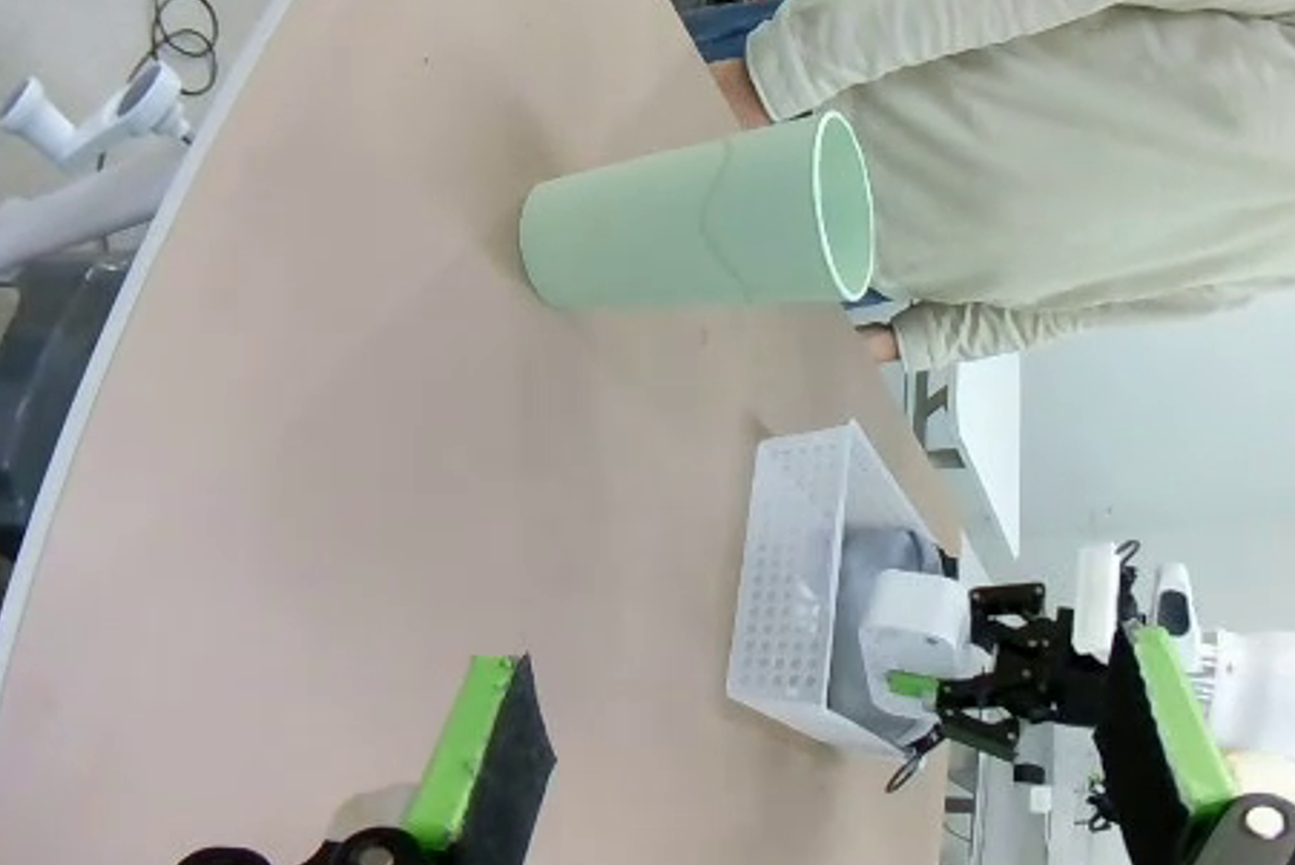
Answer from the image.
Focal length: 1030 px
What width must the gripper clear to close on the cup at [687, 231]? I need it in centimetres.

7.2

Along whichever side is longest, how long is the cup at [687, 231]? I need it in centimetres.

17.4

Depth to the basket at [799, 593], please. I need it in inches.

27.3

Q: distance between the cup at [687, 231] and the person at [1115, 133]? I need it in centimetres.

52.6

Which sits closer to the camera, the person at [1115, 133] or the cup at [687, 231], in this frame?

cup

